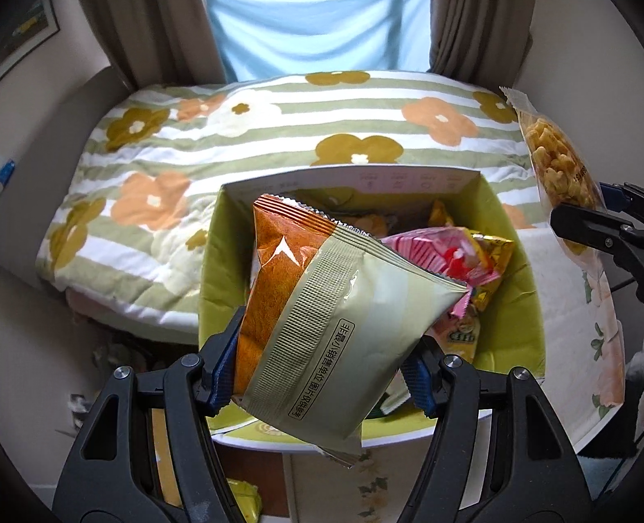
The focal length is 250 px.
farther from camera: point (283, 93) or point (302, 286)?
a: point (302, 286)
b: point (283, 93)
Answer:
b: point (283, 93)
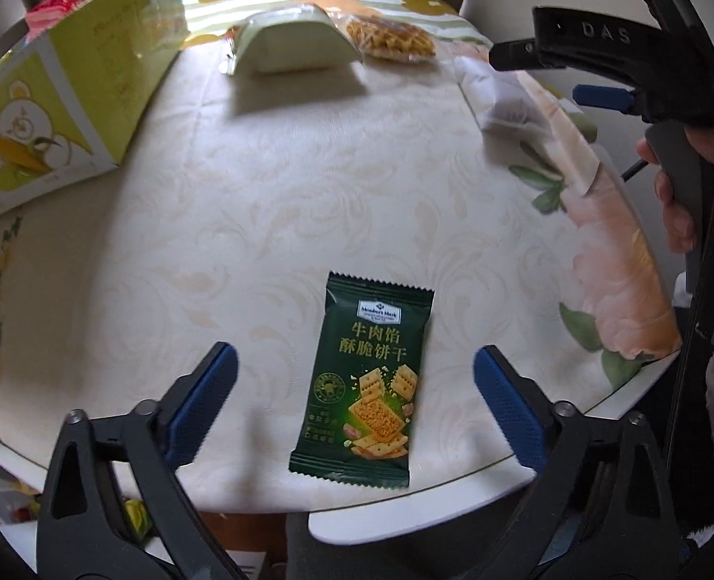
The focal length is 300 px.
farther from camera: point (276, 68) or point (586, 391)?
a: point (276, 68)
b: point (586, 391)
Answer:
a: point (276, 68)
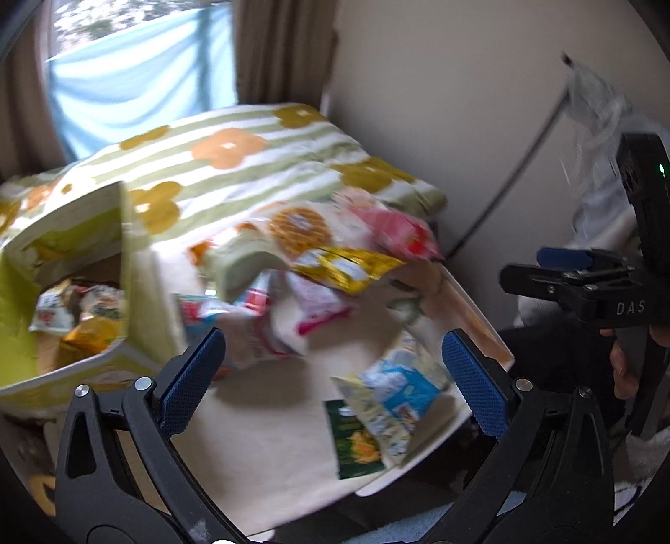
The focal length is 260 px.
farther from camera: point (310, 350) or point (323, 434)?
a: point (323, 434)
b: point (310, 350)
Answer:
b: point (310, 350)
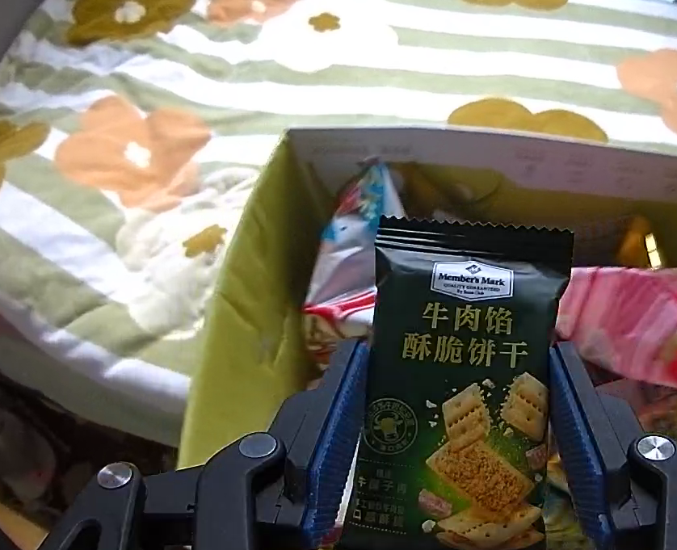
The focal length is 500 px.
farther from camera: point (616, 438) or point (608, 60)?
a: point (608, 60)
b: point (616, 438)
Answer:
a: point (608, 60)
